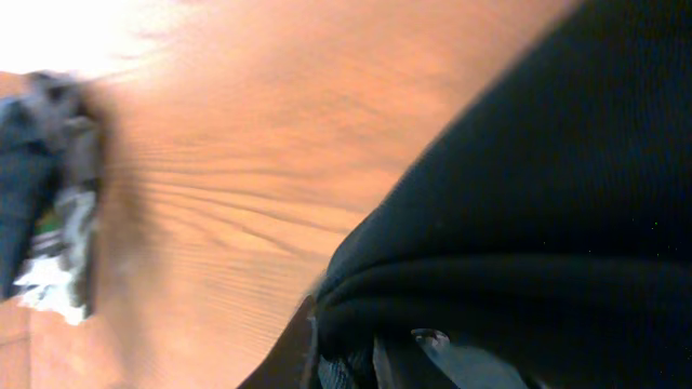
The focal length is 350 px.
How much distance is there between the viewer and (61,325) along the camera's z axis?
617mm

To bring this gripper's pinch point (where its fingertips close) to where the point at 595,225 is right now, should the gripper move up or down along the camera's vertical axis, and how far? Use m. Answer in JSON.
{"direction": "up", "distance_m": 0.022}

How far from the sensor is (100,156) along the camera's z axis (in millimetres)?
472

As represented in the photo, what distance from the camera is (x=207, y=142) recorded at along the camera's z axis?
12.20 inches

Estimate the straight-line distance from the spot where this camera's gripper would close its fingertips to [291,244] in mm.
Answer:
151

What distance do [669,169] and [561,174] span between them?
1.27 inches

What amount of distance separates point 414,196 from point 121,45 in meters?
0.446

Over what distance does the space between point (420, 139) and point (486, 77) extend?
0.138 feet

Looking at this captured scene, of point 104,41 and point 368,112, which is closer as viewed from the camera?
point 368,112

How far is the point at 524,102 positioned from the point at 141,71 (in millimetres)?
408

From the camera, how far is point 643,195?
0.125 metres

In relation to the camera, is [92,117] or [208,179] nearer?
[208,179]

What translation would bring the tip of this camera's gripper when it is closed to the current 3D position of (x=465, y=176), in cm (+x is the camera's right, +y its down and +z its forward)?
(5.6, -4.2, 6.6)

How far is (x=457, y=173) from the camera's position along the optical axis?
0.533ft

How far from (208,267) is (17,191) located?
0.282 m

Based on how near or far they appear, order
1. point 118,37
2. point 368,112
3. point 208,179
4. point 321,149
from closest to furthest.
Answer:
point 368,112, point 321,149, point 208,179, point 118,37

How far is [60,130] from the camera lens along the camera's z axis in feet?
1.469

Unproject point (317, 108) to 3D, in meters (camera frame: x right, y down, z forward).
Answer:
(-0.016, -0.054, 0.226)

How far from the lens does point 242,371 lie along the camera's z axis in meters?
0.279

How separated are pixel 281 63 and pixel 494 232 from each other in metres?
0.181

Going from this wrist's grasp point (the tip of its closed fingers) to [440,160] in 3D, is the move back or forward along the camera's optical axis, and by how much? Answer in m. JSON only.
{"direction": "forward", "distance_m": 0.075}

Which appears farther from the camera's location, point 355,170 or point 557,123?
point 355,170

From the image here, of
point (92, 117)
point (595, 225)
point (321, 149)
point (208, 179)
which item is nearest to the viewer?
point (595, 225)

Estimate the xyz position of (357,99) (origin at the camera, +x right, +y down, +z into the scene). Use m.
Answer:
(0.009, -0.054, 0.206)

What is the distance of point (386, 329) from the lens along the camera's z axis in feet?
0.236

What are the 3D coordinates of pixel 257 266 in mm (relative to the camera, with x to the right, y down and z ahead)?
(-64, 56, 265)

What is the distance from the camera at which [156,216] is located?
0.375 metres
